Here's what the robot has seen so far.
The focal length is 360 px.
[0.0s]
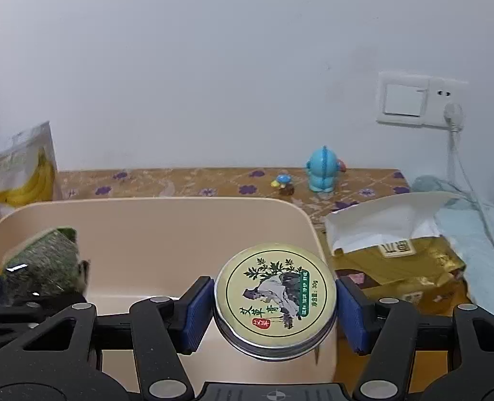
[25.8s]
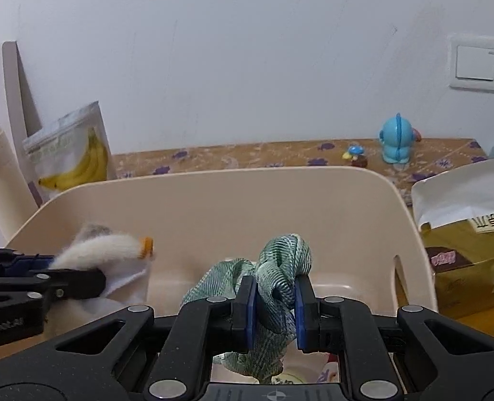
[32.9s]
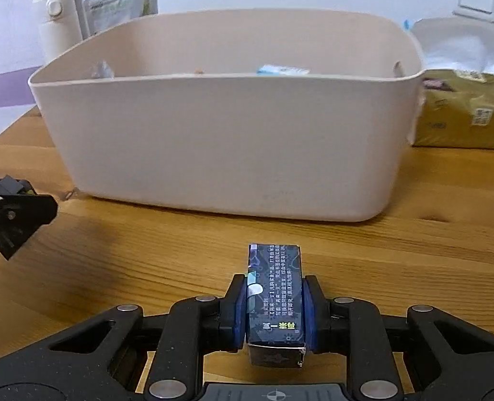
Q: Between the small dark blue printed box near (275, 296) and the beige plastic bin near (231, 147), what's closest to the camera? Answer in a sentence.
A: Out of the small dark blue printed box near (275, 296) and the beige plastic bin near (231, 147), closest to the camera is the small dark blue printed box.
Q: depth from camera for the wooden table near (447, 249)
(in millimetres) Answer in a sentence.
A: The distance between the lens and the wooden table near (447, 249) is 230 millimeters.
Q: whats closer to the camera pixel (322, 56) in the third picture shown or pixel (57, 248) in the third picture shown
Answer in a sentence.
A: Measured from the camera, the closer of pixel (322, 56) in the third picture shown and pixel (57, 248) in the third picture shown is pixel (57, 248) in the third picture shown.
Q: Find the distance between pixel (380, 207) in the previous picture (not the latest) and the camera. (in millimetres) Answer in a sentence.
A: In camera coordinates, pixel (380, 207) in the previous picture (not the latest) has a depth of 245 millimeters.
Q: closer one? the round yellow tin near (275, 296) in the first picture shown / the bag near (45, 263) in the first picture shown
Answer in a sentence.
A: Between the round yellow tin near (275, 296) in the first picture shown and the bag near (45, 263) in the first picture shown, the one more in the foreground is the round yellow tin.
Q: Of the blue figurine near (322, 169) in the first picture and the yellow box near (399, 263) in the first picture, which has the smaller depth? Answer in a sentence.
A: Between the blue figurine near (322, 169) in the first picture and the yellow box near (399, 263) in the first picture, the one closer to the camera is the yellow box.
